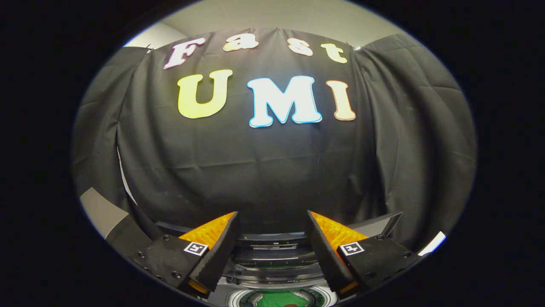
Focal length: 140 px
In camera coordinates, the spot at pixel (182,76) has a depth of 534mm.
From the viewpoint of this photo, the spot at pixel (312,152) is 710mm away.
Relative to the camera, the spot at pixel (338,204) sits at a depth of 821mm.
The camera sees the spot at pixel (258,155) at a depth of 674mm.
From where the picture was taken, the spot at pixel (379,186) is about 625mm away.
Looking through the camera, the spot at pixel (305,66) is about 645mm away.
